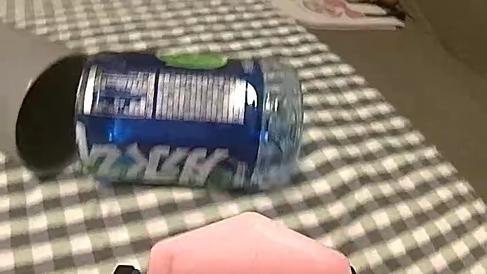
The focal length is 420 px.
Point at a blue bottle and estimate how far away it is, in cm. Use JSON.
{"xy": [174, 119], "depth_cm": 19.3}
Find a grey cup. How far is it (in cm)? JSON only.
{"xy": [7, 82], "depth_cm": 18.5}
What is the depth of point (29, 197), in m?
0.212
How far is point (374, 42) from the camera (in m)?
0.909
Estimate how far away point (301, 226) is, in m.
0.226
